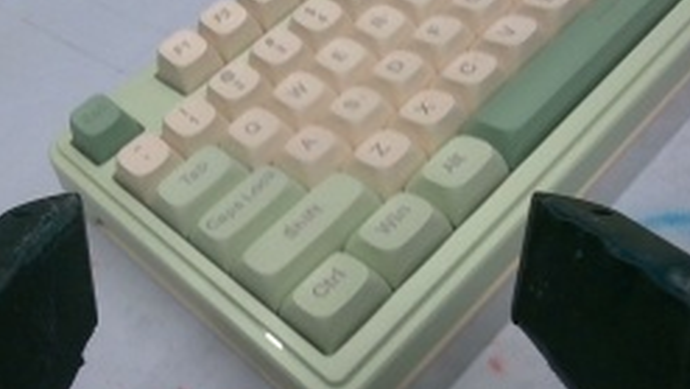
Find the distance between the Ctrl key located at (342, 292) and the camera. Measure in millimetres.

142 millimetres

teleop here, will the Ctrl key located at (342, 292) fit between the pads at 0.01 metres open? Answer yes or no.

no

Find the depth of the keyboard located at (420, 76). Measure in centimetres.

17.8 centimetres

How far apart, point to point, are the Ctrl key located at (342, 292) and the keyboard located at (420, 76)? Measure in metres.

0.077 metres

